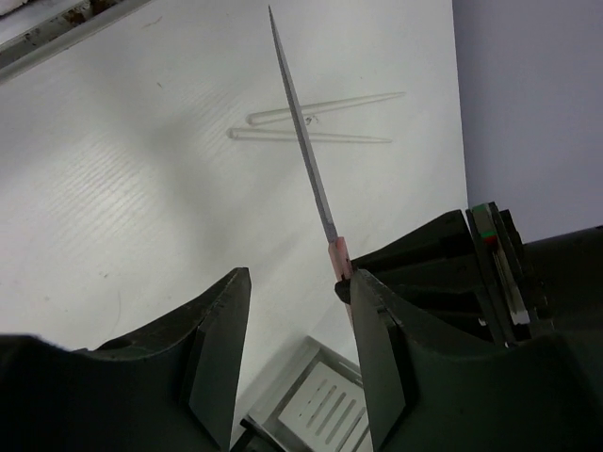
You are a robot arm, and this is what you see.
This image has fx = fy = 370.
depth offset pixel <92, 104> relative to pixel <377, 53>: -170mm
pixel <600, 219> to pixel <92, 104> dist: 712mm
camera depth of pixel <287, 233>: 362mm
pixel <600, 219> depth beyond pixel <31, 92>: 393mm
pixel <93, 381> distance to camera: 46mm
